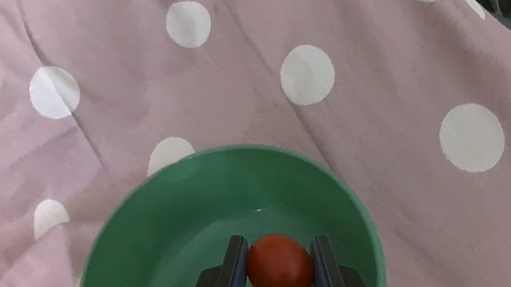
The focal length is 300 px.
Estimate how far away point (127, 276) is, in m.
0.210
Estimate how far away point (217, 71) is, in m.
0.366
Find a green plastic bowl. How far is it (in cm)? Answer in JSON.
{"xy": [171, 231], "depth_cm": 24.8}
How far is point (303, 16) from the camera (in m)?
0.319
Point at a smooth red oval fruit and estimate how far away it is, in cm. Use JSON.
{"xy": [279, 268], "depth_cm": 10.7}
